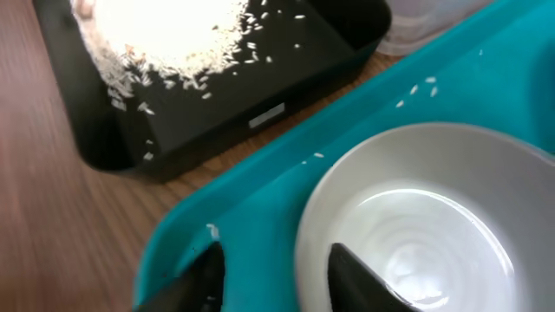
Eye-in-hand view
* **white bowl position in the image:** (416, 216)
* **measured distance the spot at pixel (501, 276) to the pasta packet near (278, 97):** Not in frame
